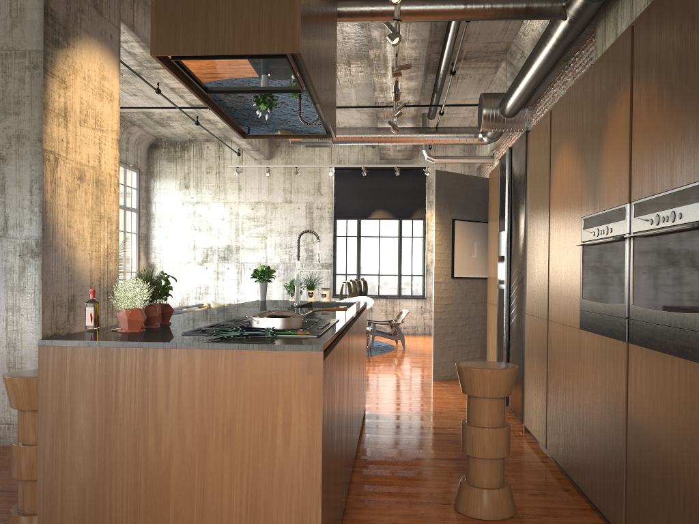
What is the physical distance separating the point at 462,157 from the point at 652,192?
10.5 m

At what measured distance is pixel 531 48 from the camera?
30.4 feet

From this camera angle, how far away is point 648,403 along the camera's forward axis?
10.3ft

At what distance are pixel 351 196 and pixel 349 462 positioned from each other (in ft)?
41.1

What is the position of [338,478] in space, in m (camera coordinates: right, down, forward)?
(-0.06, 1.11, 3.41)

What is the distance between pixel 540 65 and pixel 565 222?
3.73m

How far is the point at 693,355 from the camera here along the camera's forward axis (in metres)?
2.68

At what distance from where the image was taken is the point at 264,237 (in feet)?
54.2

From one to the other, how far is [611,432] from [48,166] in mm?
5034

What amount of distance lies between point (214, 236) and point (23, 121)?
11.3m

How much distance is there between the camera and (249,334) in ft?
9.23

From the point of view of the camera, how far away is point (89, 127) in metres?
6.15

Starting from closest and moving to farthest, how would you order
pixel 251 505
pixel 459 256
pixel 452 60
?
pixel 251 505 < pixel 459 256 < pixel 452 60

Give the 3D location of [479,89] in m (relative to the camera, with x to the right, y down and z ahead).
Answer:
(2.58, -3.80, 11.99)

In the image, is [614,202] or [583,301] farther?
[583,301]

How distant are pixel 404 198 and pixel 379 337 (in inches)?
151

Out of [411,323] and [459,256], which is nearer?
[459,256]

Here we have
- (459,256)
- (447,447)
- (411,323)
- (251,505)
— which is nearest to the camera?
(251,505)

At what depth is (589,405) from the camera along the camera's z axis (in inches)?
161

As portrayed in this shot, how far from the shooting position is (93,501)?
8.59ft

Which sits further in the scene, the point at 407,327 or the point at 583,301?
the point at 407,327

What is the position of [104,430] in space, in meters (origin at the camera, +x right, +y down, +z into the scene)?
(-1.06, 0.64, 2.61)

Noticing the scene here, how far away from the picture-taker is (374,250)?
16.4 meters
